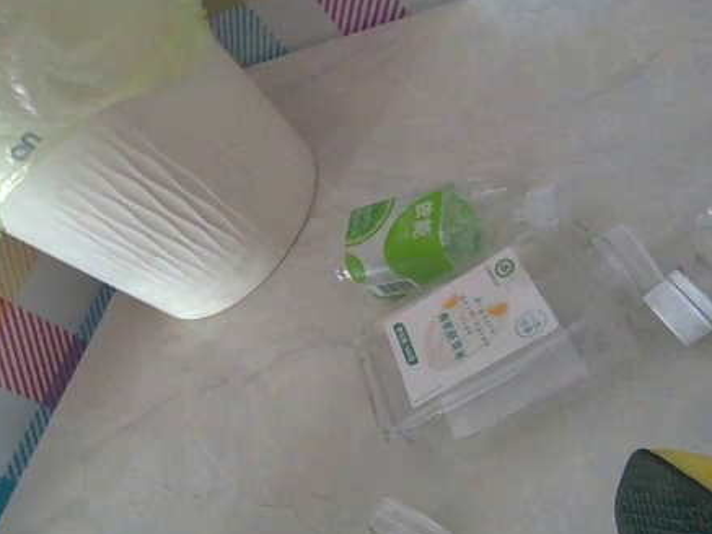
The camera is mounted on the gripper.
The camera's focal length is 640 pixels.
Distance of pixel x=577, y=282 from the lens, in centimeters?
33.6 centimeters
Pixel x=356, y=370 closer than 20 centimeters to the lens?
no
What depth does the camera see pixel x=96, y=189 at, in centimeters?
43.9 centimeters
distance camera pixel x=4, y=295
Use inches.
26.8 inches
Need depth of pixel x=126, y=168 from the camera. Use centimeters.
44.0 centimeters
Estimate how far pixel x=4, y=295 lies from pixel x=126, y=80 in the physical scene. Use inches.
15.4 inches
